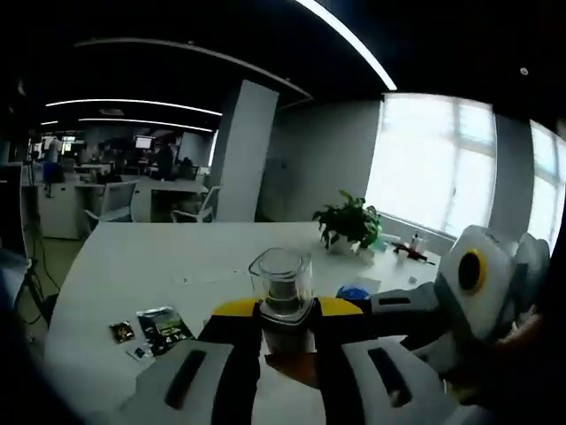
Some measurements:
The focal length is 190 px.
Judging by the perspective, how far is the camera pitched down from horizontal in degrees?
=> 12
